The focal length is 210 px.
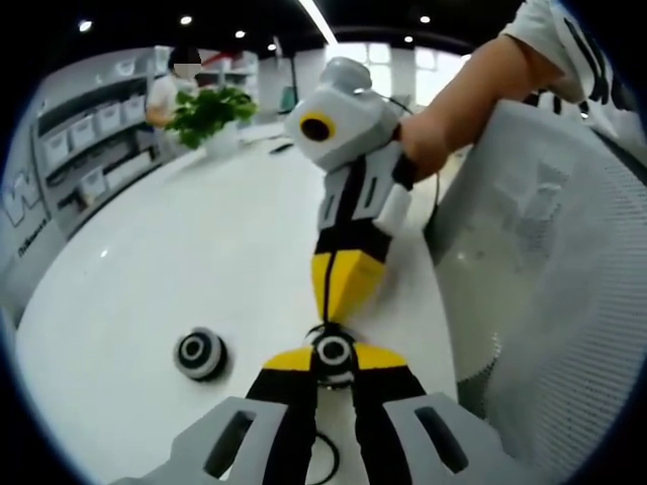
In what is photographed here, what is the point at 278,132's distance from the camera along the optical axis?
3.114 feet

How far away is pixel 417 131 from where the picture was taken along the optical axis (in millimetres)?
164

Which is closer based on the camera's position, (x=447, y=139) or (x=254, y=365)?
(x=254, y=365)

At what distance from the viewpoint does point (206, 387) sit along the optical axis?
0.11 m

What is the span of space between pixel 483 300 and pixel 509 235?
0.206 ft

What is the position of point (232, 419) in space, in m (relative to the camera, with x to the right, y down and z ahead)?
(-0.030, 0.054, 0.046)

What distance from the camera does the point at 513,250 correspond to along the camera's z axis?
5.34 inches

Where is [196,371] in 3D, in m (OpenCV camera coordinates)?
(-0.090, 0.084, 0.107)

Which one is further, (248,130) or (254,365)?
(248,130)

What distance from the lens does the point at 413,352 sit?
5.23 inches

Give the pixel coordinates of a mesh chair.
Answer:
(546,263)

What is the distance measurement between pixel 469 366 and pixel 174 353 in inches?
9.08

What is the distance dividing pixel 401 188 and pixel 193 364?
183 mm

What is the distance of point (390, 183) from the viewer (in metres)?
0.13

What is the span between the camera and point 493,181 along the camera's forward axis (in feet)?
0.53

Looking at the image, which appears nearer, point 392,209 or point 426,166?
point 392,209

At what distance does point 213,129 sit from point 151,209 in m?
0.37

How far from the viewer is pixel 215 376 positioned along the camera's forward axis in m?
0.12

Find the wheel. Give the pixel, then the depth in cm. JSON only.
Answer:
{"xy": [333, 350], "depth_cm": 12.5}
